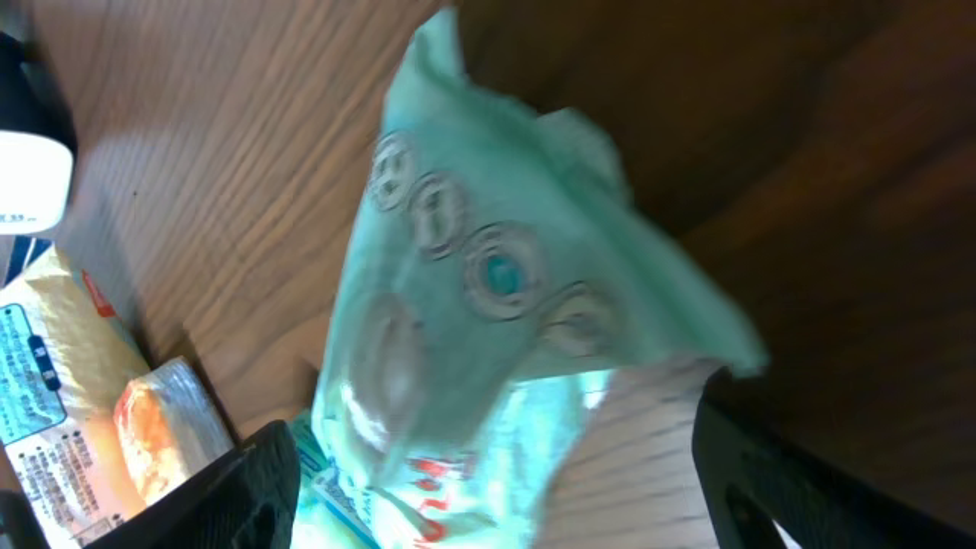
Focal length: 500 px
Prompt: Do you know how far the fingertips are from the packet at x=72, y=360? Round it. Say it as you would aloud.
Response: twenty-four centimetres

